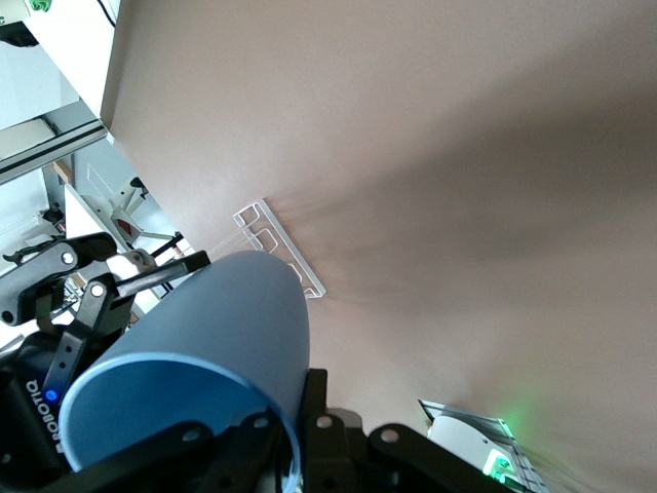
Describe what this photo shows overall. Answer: A black robot gripper is at the lower left with a light blue cup between its fingers. Behind it is a broad, plain brownish-grey surface with a soft shadow and a small white rack-like object. Workspace equipment shows at the left, and a white rounded device with a green glow is at the lower right.
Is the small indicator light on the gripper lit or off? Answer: The indicator light is lit.
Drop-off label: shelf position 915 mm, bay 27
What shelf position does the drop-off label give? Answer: 915 mm
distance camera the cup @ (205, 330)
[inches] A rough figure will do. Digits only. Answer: 5
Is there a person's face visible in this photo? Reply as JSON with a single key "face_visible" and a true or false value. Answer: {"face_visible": false}
